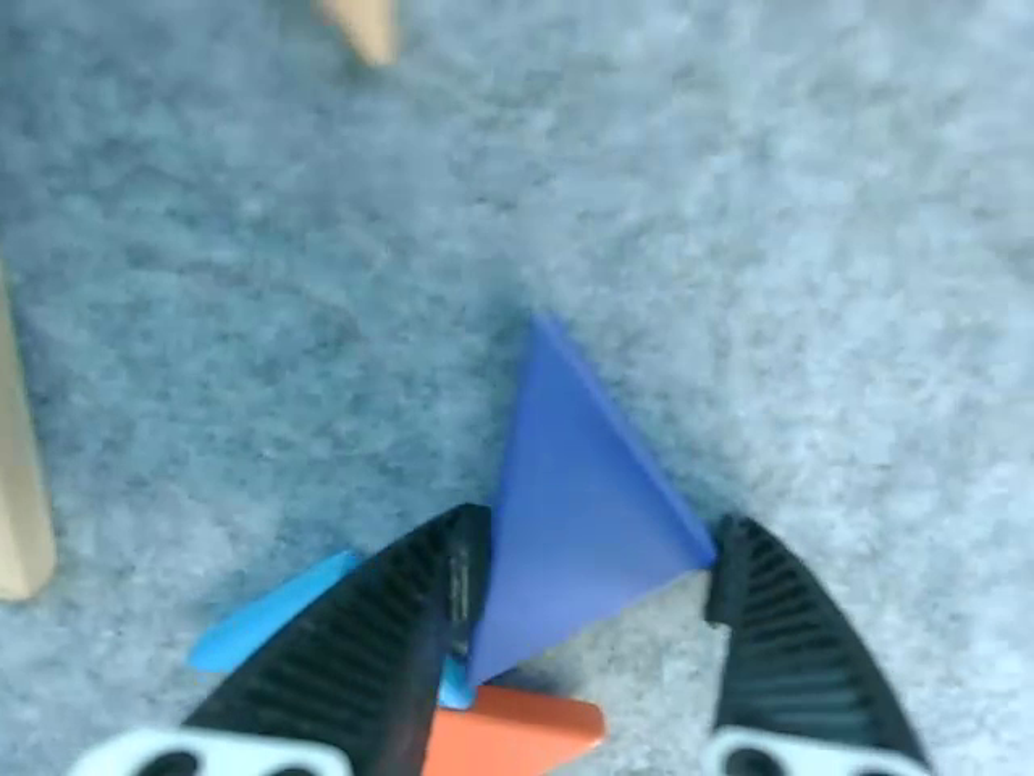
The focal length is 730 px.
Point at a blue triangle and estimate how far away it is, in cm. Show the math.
Location: (574, 500)
Endpoints: (495, 498), (706, 528)
Size in the image = √((706 − 495)² + (528 − 498)²) = 213 px
Actual size ≈ 3.3 cm
Depth = focal length × actual size / size in the image = 730 × 3.3 / 213 = 11.3 cm
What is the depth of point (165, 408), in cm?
11.1
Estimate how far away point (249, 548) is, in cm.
12.1
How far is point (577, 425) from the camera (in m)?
0.104
